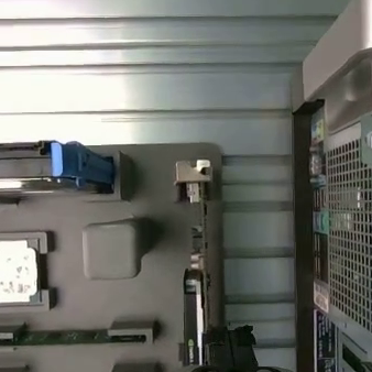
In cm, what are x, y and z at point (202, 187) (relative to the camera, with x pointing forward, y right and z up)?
(29.4, 1.1, -0.1)

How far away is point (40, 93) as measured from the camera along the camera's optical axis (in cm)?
37.9

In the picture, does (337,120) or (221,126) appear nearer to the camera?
(337,120)

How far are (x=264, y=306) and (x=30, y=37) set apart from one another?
12.03 inches

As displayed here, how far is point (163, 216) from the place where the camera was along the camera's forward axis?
367 millimetres

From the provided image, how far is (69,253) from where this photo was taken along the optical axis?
0.37m

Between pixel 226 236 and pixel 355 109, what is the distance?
159mm

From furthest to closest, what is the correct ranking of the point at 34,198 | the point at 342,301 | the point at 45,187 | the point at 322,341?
the point at 34,198
the point at 322,341
the point at 342,301
the point at 45,187

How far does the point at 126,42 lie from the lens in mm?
378

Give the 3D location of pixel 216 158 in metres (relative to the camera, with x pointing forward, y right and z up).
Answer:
(0.368, 0.026, 0.023)

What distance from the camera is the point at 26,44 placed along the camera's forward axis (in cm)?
38.1

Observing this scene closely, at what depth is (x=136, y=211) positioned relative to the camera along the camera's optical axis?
36.8 cm

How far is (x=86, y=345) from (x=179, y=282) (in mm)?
90

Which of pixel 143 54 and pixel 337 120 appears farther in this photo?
pixel 143 54

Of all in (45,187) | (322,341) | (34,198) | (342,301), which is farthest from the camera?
(34,198)

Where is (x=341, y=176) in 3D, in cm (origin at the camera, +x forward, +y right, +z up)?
(28.6, 10.4, 0.6)

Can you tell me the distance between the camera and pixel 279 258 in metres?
0.37

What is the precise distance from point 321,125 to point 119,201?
167mm

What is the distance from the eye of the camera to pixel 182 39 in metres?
0.38

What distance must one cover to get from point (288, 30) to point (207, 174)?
190 millimetres

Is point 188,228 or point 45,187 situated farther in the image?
point 188,228

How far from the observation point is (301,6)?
373 mm
